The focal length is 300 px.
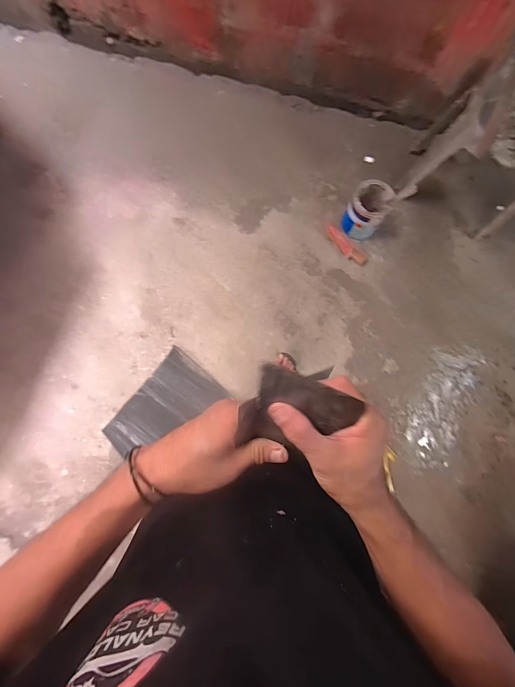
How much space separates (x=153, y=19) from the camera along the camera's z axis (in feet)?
4.66

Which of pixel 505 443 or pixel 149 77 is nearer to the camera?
pixel 505 443

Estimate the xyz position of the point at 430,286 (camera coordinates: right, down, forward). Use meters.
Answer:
(0.779, -0.257, 1.374)

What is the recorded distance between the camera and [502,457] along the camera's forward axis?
125.6 cm

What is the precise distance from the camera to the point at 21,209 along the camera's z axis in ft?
4.37

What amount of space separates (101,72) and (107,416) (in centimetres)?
157.2

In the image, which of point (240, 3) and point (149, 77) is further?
point (149, 77)

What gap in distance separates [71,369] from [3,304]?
420 mm

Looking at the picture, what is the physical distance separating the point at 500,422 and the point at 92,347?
179.5 centimetres

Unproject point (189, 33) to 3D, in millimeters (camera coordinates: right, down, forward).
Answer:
(-316, -1446, 1426)

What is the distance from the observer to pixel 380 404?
1337mm

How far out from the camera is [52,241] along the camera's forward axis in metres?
1.38

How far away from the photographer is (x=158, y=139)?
4.656 feet

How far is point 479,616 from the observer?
0.29 meters

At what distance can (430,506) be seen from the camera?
122.3 centimetres

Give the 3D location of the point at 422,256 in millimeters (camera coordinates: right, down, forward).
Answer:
(740, -388, 1368)

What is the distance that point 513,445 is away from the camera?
125.3 cm

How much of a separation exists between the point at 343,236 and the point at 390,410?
31.23 inches

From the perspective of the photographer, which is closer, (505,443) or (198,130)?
(505,443)

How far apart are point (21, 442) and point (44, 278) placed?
73.0cm

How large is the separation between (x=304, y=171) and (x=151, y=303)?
37.05 inches
